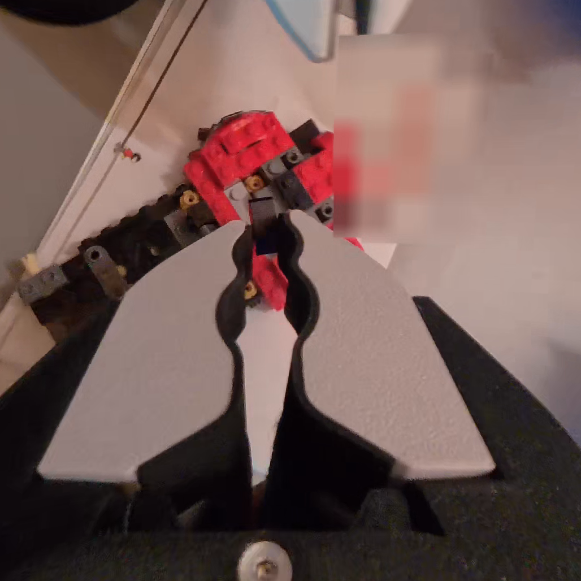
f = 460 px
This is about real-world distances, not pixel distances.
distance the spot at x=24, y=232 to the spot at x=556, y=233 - 230 mm.
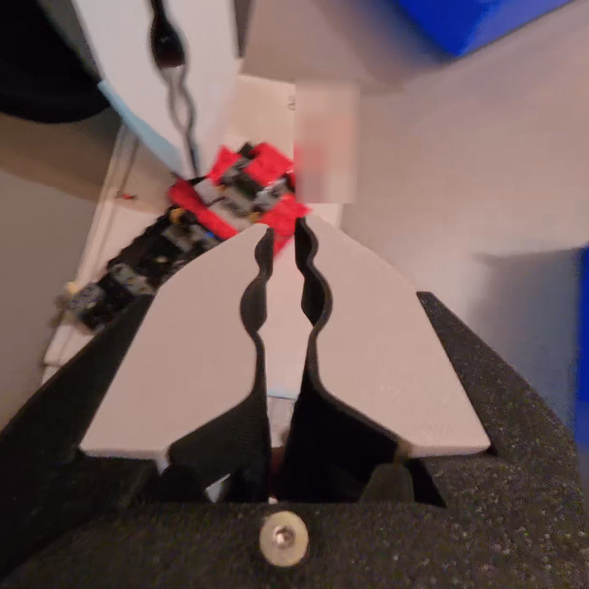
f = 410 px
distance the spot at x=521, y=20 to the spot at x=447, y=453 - 332 mm.
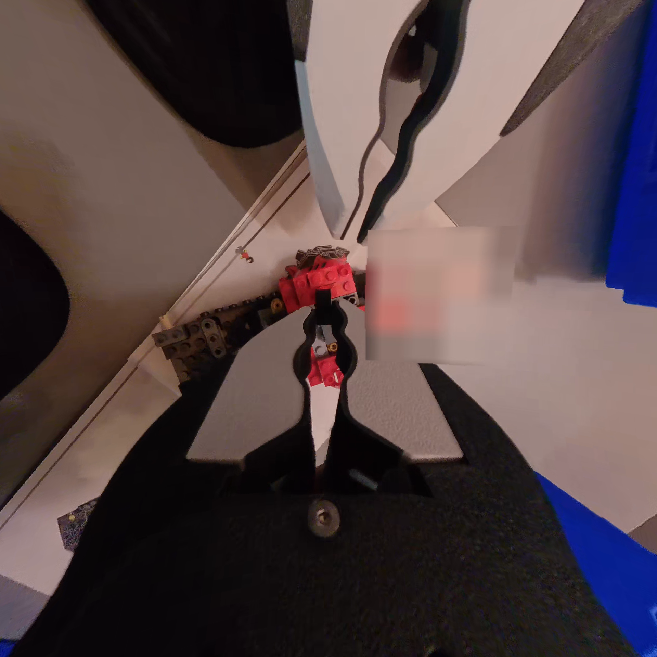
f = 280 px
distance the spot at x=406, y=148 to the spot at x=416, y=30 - 41 mm.
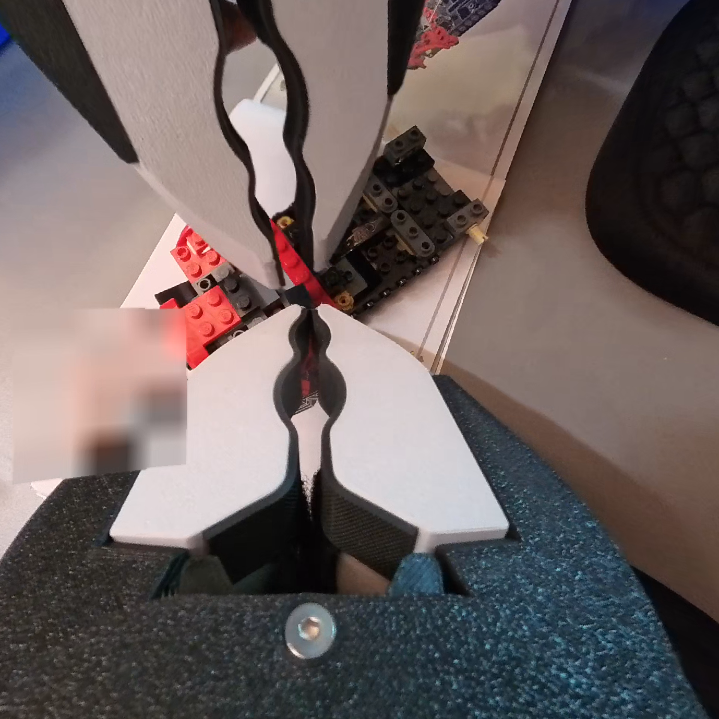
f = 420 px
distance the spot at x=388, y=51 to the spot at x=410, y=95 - 126 mm.
